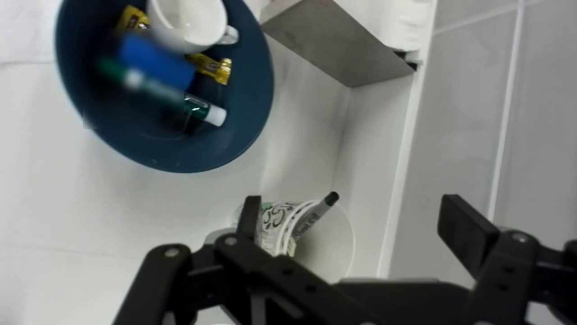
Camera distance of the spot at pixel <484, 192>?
334 mm
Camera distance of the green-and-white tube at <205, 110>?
312 mm
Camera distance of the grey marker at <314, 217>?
273 mm
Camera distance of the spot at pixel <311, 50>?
405 mm
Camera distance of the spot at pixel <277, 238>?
265 mm
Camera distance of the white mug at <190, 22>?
268 mm
